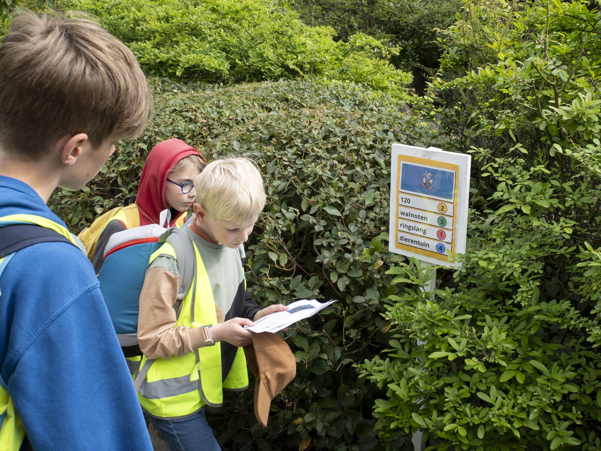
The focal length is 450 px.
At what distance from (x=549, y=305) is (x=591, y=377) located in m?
0.29

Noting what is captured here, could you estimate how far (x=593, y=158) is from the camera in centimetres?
175

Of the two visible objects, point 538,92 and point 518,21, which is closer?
point 538,92

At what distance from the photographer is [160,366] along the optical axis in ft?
6.19

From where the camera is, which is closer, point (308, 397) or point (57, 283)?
point (57, 283)

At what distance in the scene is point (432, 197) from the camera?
2162 millimetres

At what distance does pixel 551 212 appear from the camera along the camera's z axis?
2246 millimetres

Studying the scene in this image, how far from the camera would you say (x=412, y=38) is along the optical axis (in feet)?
53.0

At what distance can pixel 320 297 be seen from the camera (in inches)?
104

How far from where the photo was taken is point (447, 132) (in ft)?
10.5

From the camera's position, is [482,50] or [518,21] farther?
[482,50]

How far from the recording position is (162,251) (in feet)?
6.11

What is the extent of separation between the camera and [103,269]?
2.08 m

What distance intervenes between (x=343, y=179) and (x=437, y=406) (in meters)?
1.37

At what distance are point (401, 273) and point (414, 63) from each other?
43.2 feet

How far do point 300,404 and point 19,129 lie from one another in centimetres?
210

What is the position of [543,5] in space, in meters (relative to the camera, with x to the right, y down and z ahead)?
(1.41, -1.27, 2.61)

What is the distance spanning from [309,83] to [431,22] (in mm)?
11967

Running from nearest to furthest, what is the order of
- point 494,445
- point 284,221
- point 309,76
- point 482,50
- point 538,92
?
1. point 494,445
2. point 538,92
3. point 284,221
4. point 482,50
5. point 309,76

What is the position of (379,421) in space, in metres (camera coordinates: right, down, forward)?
(0.37, 0.90, 2.08)

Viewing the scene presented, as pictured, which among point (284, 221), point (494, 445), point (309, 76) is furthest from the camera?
point (309, 76)

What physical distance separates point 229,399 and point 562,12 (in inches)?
111

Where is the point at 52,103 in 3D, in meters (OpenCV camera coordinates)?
(-0.58, -0.29, 1.06)
